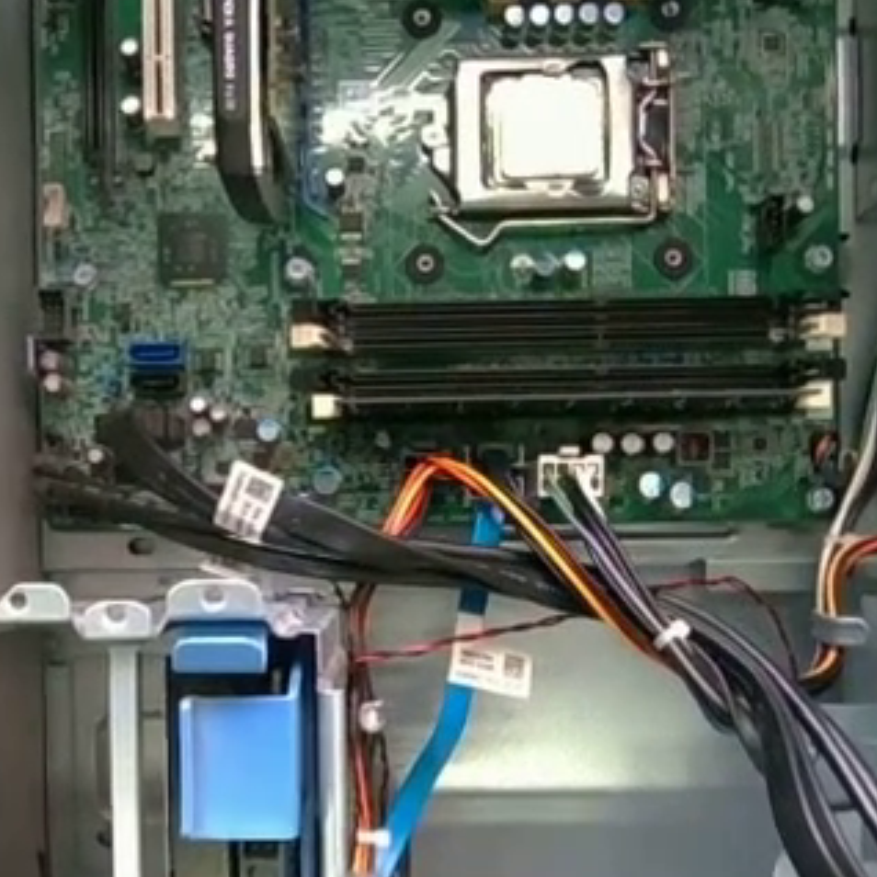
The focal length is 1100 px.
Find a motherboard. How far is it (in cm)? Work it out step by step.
Pixel: (409, 177)
Endpoints: (40, 209), (840, 214)
Apparent size = sqrt((840 - 40)^2 + (214 - 209)^2) = 800 px
Real size: about 24.2 cm
Depth = focal length * real size / apparent size = 1100 * 24.2 / 800 = 33.3 cm
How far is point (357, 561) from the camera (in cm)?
27.3
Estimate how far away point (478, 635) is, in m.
0.286
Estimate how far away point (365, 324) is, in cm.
32.5
